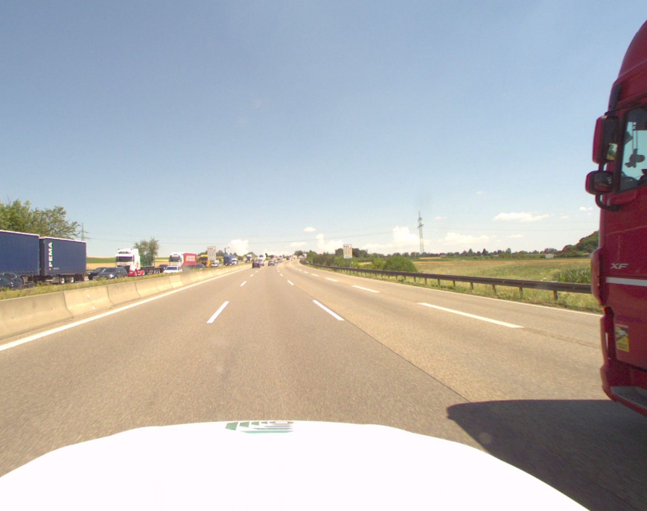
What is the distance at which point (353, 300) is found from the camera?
17545 mm

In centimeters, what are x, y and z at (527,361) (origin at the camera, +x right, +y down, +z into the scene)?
(300, 158, 695)

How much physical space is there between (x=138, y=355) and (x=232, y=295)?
12667mm

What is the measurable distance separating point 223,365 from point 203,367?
32 cm

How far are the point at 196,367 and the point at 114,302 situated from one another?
35.3ft

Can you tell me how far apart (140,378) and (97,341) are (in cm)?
331

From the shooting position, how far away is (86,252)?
1506 inches

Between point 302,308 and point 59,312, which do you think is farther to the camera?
point 302,308

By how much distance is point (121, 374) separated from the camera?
551cm

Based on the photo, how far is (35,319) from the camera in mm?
9447

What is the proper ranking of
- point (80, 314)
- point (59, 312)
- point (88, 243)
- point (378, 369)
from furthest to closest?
point (88, 243) > point (80, 314) > point (59, 312) > point (378, 369)

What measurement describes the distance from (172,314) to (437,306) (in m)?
8.87

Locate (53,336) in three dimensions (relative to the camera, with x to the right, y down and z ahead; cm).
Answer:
(-590, 175, 837)

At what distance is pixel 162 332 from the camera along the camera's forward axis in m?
9.05

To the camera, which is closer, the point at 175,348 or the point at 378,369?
the point at 378,369

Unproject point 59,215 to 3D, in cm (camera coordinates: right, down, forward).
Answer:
(-4559, -697, 6666)

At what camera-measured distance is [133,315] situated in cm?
1233

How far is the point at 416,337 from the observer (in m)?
8.97

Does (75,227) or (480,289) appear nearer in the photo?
(480,289)

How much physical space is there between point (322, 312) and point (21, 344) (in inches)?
319

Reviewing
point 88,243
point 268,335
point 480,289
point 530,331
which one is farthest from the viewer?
point 88,243

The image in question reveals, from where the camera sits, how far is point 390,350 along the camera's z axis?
7.47 metres

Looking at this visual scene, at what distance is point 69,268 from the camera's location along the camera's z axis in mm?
34733
